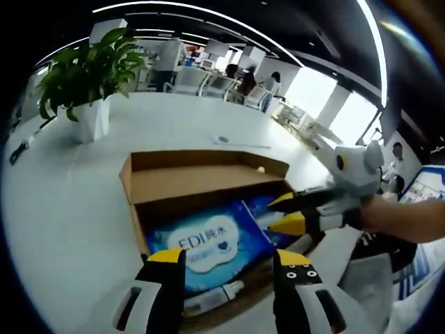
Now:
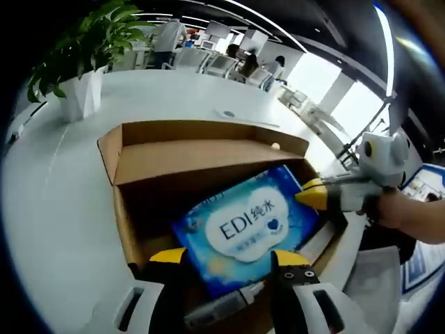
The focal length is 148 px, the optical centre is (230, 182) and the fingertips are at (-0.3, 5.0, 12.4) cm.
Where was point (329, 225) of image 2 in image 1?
[305, 238]
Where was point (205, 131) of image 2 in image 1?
[200, 158]
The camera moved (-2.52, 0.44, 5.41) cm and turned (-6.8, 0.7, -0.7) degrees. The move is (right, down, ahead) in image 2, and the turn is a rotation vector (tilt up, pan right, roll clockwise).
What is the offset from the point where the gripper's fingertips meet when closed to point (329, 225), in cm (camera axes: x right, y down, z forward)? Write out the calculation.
Same point in image 1: (305, 238)
Lens distortion: too large to triangulate
Estimated depth: about 20.2 cm
Right of the camera: about 16.9 cm
Down from the camera: about 7.3 cm
From the fingertips = (right, down, depth) - fingertips = (16.9, 7.3, 20.2) - (-0.3, 5.0, 12.4) = (17.2, 2.3, 7.8) cm
Is that point where the fingertips would close? no
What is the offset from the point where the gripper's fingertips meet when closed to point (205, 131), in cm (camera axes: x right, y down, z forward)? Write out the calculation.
Same point in image 1: (200, 158)
Lens distortion: small
With the camera's turn undone = (200, 158) rotated by (6.8, -0.7, 0.7) degrees = (198, 139)
Disparity in y = 139 - 131 = 8 px, too small to triangulate
Estimated depth: about 28.1 cm
Right of the camera: about -4.9 cm
Down from the camera: about -10.2 cm
From the fingertips = (right, down, depth) - fingertips = (-4.9, -10.2, 28.1) - (-0.3, 5.0, 12.4) = (-4.6, -15.2, 15.7) cm
Is that point where the fingertips would close? no
